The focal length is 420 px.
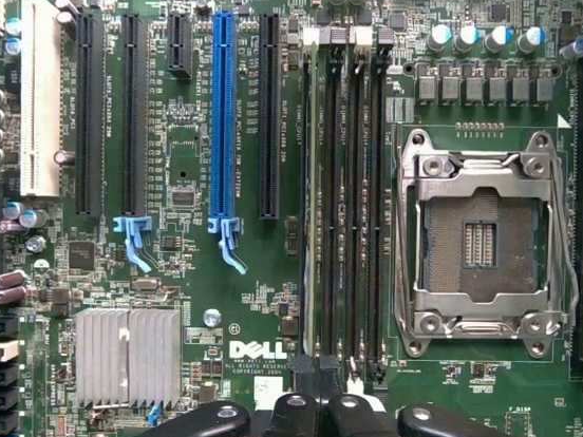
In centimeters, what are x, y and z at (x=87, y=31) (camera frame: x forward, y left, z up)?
(18.6, 9.2, 8.5)

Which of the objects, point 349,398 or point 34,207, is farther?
point 34,207

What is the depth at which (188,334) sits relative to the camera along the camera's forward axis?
19.6cm

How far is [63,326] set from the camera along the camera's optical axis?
0.198 meters

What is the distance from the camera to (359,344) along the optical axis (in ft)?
0.629

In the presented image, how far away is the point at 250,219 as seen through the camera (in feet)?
0.639

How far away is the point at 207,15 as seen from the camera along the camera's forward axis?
0.193 m

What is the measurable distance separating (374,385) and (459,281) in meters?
0.061

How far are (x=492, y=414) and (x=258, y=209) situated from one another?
146mm

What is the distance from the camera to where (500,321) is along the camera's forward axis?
0.189 m

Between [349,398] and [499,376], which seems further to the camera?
[499,376]

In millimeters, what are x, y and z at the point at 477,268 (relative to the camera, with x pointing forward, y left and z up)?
(190, -86, -23)

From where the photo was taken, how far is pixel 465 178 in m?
0.183

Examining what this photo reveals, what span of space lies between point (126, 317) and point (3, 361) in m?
0.066

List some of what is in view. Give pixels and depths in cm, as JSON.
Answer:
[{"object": "ribbed silver heatsink", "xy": [128, 355], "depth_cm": 19.0}, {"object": "CPU socket", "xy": [482, 242], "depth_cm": 19.2}, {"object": "thin pale strip", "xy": [311, 220], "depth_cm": 19.0}]

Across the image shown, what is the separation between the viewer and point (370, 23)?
0.625ft

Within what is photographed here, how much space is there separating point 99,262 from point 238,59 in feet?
0.380
